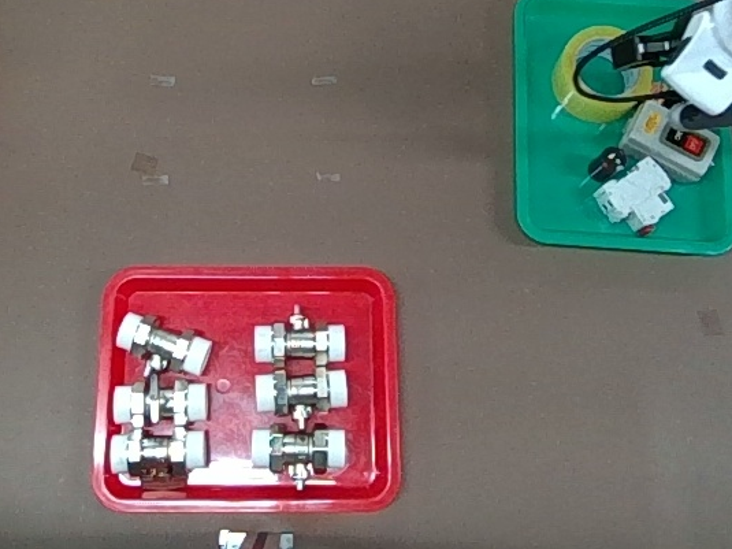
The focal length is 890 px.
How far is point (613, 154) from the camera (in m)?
1.068
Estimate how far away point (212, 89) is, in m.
1.144
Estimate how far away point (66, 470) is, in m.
0.997
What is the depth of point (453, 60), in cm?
115.5
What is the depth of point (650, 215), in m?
1.052
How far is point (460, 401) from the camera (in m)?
1.018
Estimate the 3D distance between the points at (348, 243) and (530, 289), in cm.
22.2
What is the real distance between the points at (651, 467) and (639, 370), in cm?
10.5
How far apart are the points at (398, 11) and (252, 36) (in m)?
0.197
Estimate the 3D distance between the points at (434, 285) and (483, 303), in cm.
6.1
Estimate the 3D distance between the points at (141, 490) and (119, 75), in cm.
50.2
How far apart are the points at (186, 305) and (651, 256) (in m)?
0.556
